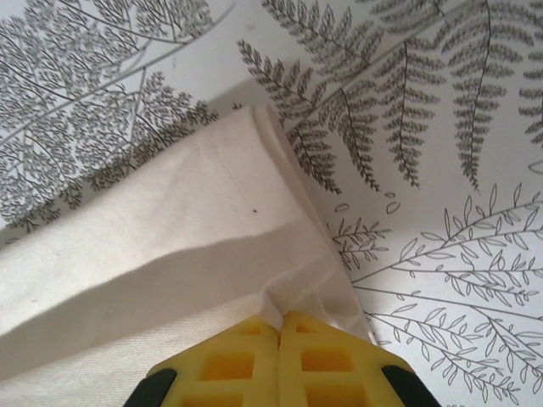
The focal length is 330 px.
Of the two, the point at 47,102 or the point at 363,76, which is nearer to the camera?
the point at 363,76

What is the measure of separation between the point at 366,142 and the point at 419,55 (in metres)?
0.031

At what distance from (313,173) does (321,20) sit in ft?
0.163

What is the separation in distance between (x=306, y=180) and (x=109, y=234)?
73 mm

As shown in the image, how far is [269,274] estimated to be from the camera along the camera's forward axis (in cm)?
10.8

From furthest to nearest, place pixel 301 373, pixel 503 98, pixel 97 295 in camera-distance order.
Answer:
1. pixel 97 295
2. pixel 503 98
3. pixel 301 373

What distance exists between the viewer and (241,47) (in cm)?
11.3

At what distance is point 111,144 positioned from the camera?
130mm

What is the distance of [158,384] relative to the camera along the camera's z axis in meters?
0.058

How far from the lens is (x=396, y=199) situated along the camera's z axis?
0.364ft

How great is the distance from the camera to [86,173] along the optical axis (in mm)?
135

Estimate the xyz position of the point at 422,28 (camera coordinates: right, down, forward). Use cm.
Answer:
(4.6, -5.4, 10.1)

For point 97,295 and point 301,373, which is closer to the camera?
point 301,373

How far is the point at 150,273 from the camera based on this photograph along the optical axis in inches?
4.65

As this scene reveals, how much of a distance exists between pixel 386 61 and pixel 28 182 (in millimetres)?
151

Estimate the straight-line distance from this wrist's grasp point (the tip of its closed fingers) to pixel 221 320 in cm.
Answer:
3.0

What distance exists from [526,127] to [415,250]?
0.050 meters

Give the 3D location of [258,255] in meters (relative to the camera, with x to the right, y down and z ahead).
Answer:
(-0.005, 0.017, 0.108)

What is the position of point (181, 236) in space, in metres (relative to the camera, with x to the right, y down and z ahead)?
(-0.031, 0.012, 0.113)

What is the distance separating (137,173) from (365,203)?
0.263ft

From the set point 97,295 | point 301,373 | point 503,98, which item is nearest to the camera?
point 301,373

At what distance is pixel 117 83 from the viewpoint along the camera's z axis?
0.125m

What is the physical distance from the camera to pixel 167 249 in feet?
0.378

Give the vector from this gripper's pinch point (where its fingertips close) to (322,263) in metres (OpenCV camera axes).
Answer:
(0.015, -0.016, 0.014)

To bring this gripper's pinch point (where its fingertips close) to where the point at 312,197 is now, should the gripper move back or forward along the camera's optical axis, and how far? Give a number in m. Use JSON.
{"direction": "forward", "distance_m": 0.020}

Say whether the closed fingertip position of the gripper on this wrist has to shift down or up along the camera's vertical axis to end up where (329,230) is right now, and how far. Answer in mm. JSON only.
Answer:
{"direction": "up", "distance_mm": 26}

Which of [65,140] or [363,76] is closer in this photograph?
[363,76]
